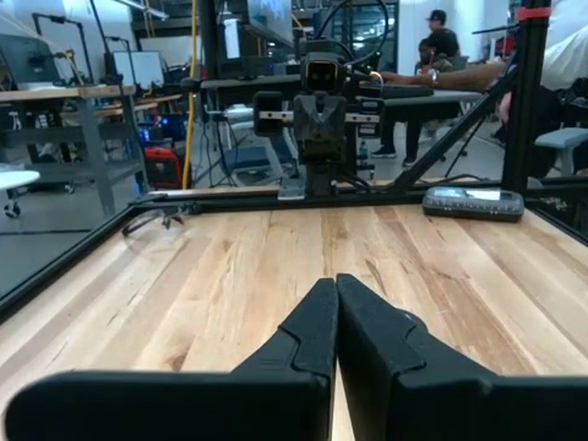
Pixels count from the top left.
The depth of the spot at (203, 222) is 74.5 cm.
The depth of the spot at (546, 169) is 77.4 cm.
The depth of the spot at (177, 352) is 40.2 cm.
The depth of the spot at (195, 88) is 115.3 cm.
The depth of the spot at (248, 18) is 105.6 cm.
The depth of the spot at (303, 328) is 7.1 cm.
